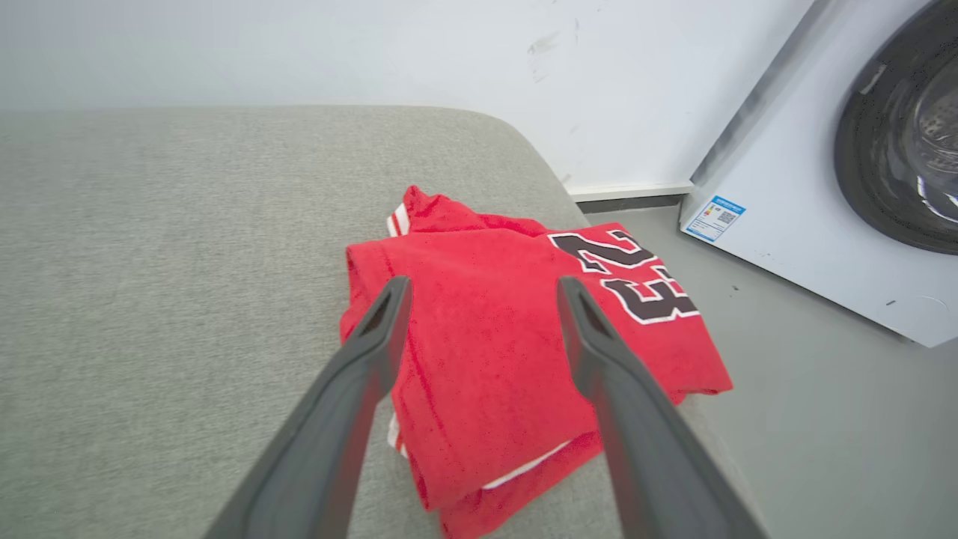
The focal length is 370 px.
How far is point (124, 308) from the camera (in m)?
0.187
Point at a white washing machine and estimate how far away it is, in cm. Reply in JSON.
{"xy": [861, 186], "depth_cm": 63.4}
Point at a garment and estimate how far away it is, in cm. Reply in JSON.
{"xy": [479, 263], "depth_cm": 21.9}
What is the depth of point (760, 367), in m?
0.727
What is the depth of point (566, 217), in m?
0.330
